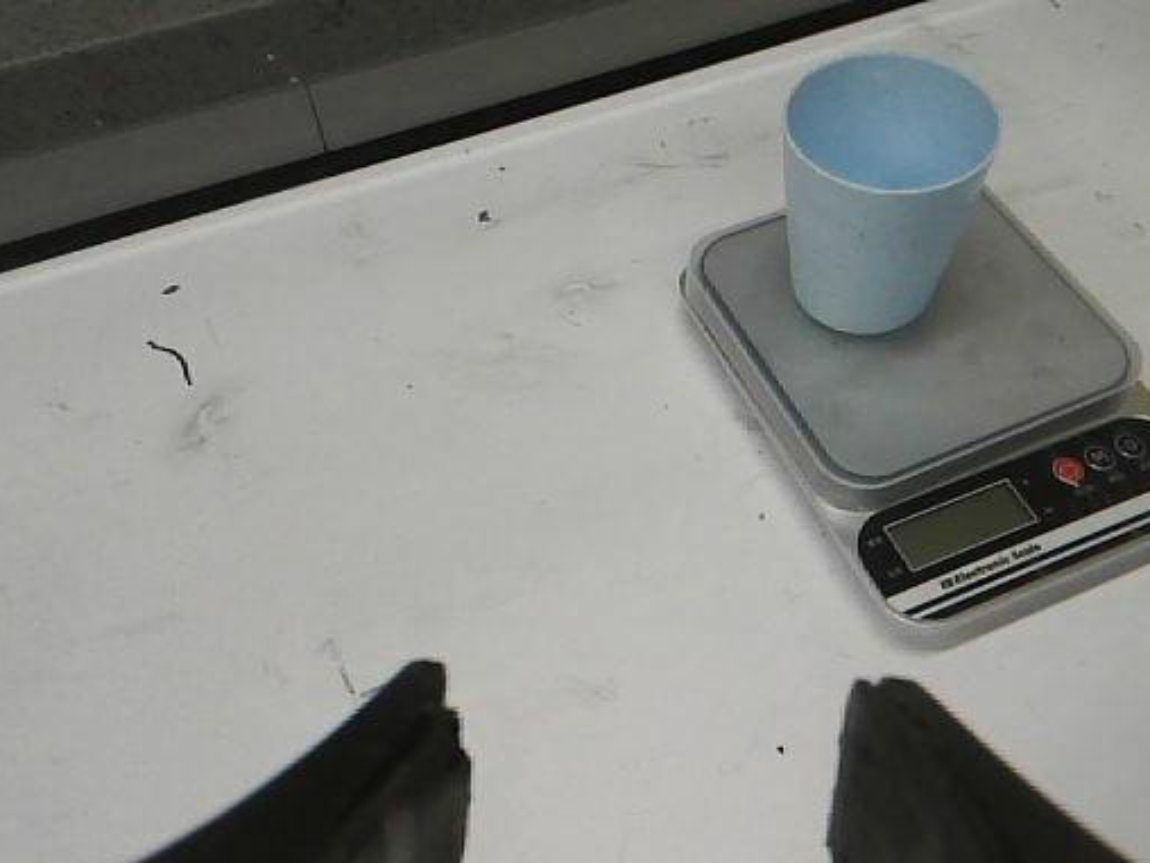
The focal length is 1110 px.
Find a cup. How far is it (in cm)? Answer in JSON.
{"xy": [890, 134], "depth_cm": 42.3}
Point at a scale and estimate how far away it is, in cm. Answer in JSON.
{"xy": [981, 451], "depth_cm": 41.6}
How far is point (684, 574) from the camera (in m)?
0.424
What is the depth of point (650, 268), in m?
0.519
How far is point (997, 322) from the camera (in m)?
0.448
